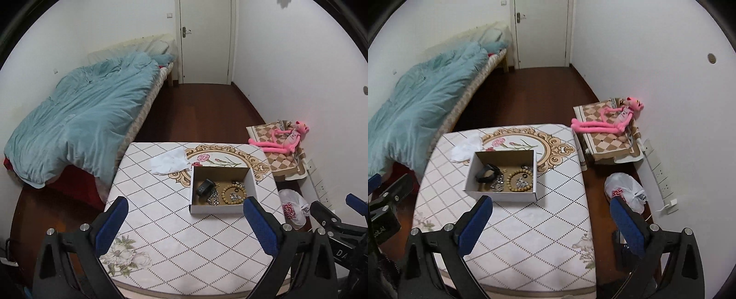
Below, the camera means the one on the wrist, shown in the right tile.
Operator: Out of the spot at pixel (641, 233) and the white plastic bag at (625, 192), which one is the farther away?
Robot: I think the white plastic bag at (625, 192).
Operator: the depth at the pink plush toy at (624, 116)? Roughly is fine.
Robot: It's roughly 74 cm from the lens.
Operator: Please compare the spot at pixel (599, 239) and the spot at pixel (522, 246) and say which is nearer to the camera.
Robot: The spot at pixel (522, 246), it seems.
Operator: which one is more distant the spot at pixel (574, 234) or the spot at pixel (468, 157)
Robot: the spot at pixel (468, 157)
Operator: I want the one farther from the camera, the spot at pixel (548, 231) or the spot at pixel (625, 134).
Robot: The spot at pixel (625, 134) is more distant.
